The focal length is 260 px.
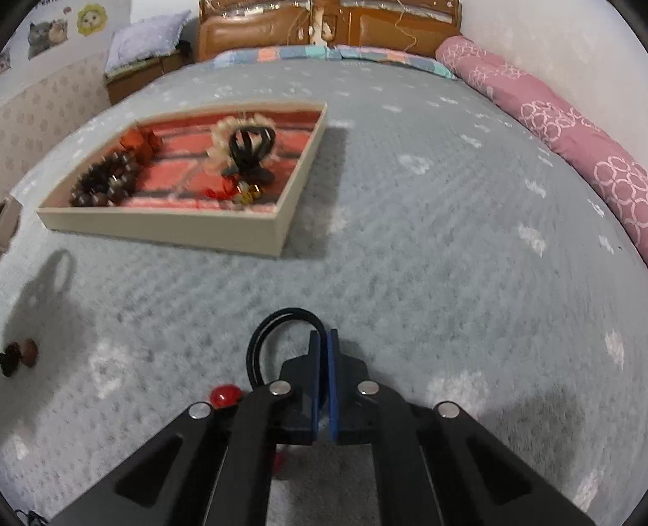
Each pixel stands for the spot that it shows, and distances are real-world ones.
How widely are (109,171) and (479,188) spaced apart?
415 millimetres

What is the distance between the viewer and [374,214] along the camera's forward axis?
0.635 feet

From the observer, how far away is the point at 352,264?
0.162 meters

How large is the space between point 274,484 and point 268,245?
131 mm

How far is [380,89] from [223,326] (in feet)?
2.115

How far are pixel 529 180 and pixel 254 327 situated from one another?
14.84 inches

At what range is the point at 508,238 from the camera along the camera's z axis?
183 mm

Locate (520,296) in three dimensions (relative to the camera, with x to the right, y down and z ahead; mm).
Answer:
(139, 23, 145)

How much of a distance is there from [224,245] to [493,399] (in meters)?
0.185

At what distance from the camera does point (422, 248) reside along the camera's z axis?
17.2cm

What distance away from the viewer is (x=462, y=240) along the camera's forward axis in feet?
0.585

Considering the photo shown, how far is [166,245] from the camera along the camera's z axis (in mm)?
169

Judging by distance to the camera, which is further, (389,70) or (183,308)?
(389,70)

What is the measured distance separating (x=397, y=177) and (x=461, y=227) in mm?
79

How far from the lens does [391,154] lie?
0.867 ft

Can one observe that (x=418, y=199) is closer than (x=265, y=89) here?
Yes

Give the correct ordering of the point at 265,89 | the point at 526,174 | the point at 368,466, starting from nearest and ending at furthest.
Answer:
the point at 368,466, the point at 526,174, the point at 265,89

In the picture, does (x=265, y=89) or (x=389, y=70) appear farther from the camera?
(x=389, y=70)

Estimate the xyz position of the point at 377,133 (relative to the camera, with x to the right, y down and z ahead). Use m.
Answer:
(0.070, -0.170, 0.306)

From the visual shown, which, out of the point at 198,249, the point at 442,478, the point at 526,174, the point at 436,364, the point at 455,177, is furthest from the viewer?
the point at 526,174

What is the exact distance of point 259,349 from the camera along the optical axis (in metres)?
0.122

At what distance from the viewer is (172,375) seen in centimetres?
11.1

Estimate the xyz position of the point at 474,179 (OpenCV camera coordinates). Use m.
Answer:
(0.164, -0.092, 0.241)
